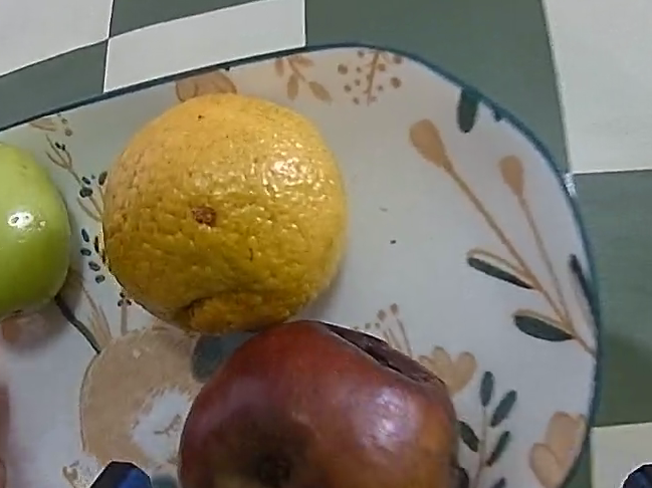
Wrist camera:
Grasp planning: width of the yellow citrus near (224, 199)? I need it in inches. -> 2.2 inches
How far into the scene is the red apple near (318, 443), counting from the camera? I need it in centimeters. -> 11.7 centimeters
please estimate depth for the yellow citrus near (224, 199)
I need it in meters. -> 0.122 meters
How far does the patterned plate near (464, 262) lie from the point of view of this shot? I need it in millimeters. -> 166 millimeters
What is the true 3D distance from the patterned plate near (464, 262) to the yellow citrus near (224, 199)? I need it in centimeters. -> 7.0 centimeters
